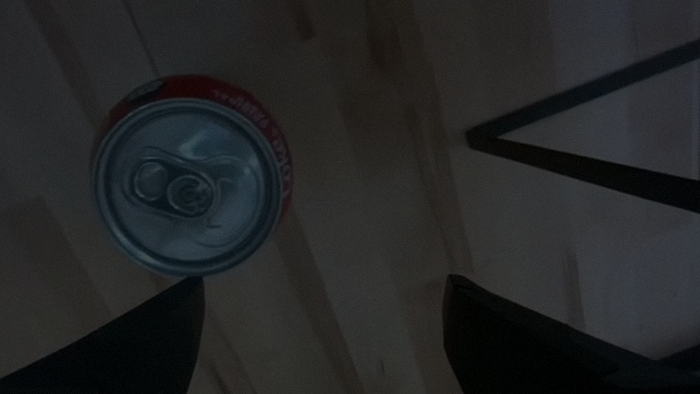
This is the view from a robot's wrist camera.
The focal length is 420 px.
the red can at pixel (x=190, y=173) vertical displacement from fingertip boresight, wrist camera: up 29 mm
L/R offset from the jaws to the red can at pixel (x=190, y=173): left 39 mm
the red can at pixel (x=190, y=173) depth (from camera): 119 mm
